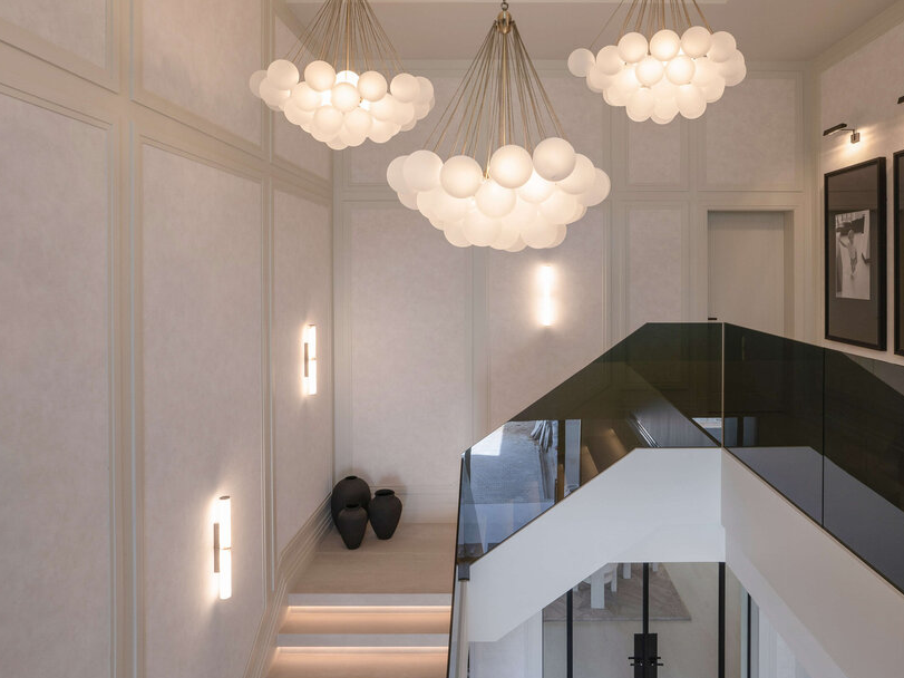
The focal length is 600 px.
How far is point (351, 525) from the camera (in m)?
4.605
